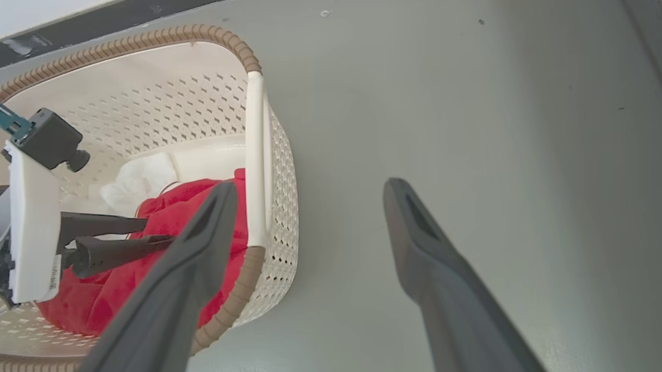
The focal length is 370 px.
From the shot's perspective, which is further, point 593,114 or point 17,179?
point 593,114

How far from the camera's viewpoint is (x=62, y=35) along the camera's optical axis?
46.8cm

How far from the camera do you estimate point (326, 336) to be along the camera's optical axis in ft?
1.059

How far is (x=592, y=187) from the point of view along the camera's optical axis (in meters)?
0.323

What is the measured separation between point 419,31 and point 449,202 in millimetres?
187

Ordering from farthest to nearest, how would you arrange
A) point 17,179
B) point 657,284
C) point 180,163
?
point 180,163 → point 657,284 → point 17,179

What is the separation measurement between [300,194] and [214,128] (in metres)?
0.113

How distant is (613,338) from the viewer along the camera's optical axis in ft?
0.945

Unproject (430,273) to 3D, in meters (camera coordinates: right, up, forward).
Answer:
(0.021, -0.019, 0.082)

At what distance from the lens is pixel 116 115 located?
0.335m

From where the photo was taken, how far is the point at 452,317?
73 millimetres

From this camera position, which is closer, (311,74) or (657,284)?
(657,284)

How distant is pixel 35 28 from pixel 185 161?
0.316m

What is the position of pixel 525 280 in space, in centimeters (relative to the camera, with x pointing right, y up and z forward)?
(15.3, -7.5, 31.0)

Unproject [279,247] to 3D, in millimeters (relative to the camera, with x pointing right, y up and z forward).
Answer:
(-35, -41, 244)

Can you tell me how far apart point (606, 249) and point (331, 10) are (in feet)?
1.154

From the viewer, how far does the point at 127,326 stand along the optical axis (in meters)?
0.064

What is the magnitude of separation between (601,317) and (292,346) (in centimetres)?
24.1

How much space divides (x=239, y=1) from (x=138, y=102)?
211 millimetres

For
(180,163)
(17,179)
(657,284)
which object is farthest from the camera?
(180,163)

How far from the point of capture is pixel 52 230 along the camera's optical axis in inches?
7.87

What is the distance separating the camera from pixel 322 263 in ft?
1.125

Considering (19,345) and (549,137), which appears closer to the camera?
(19,345)
